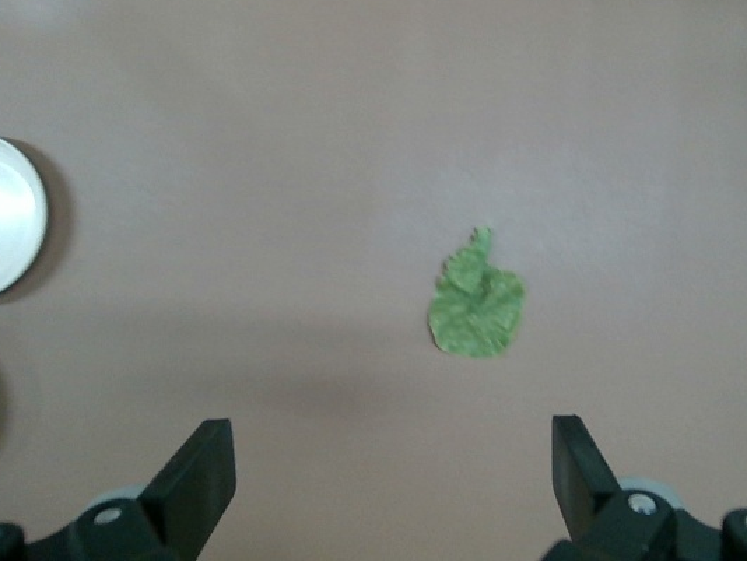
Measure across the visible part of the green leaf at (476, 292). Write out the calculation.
True span ~ 10.0 cm
Edges: (437, 282), (522, 304)
Span in pixels = sqrt((522 - 437)**2 + (304 - 282)**2) = 88 px
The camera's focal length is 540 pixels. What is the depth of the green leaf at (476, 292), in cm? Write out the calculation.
Distance from the camera = focal length * true span / span in pixels = 540 * 10.0 / 88 = 61.4 cm
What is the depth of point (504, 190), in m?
0.622
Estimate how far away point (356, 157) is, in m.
0.624
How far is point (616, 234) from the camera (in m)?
0.619
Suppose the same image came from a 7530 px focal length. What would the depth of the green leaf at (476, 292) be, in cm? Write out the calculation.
Distance from the camera = focal length * true span / span in pixels = 7530 * 10.0 / 88 = 855.7 cm
